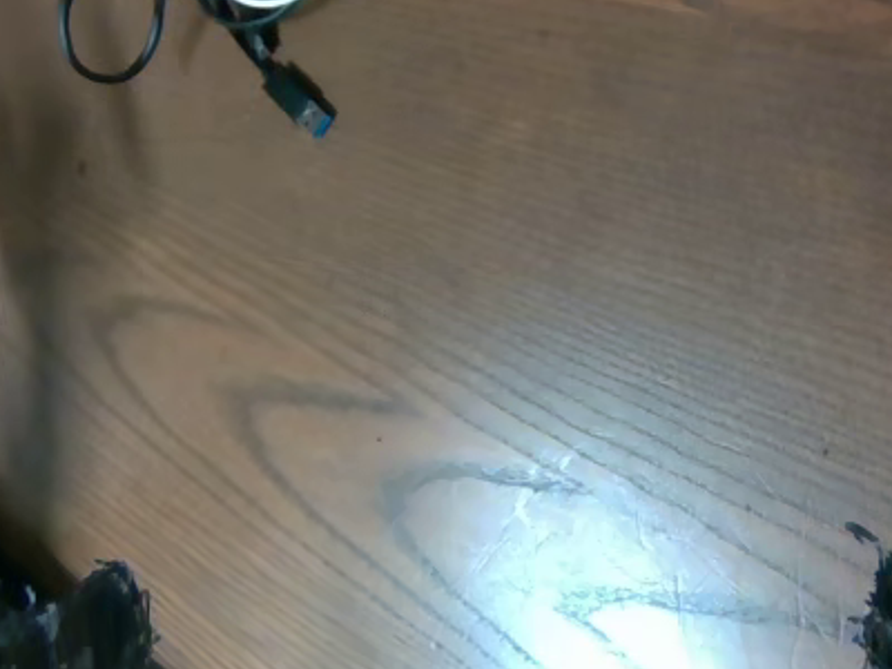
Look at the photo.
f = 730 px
Q1. Ignoring left-right and up-down, how far ahead of the fingers along the gripper's pointing direction is the black USB plug @ [293, 92]? Round it. Reply in plain English.
A1. About 28 centimetres along the axis.

Q2. Tell me how to nudge the arm so it's aiming right at the black USB plug @ [293, 92]. Round it. Reply in plain English.
A2. Shift it 9 centimetres to the left and 5 centimetres up.

